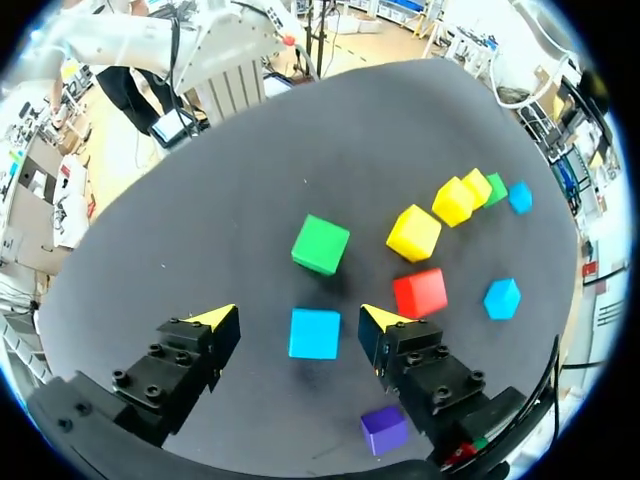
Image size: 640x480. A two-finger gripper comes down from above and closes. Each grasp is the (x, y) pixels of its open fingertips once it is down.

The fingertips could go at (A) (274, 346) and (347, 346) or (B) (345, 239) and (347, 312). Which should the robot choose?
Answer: A

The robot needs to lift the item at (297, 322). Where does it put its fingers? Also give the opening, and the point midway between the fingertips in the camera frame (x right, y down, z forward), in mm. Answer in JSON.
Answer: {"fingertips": [[276, 326], [347, 331]], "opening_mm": 51, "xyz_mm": [4, 68, 138]}

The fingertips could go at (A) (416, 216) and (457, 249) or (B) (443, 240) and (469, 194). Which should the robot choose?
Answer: B

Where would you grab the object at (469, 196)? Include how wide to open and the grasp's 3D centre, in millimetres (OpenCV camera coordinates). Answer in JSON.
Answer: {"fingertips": [[430, 188], [467, 222]], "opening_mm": 54, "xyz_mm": [141, -27, 173]}

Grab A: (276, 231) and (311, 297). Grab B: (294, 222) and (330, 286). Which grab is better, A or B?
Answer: B

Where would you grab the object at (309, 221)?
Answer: [[285, 236], [350, 265]]

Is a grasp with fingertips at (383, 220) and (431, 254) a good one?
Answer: Yes

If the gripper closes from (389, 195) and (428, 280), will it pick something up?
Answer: No

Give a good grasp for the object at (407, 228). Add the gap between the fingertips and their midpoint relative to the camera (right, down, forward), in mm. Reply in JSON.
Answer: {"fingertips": [[383, 274], [416, 200]], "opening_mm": 77, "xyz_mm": [79, 0, 162]}

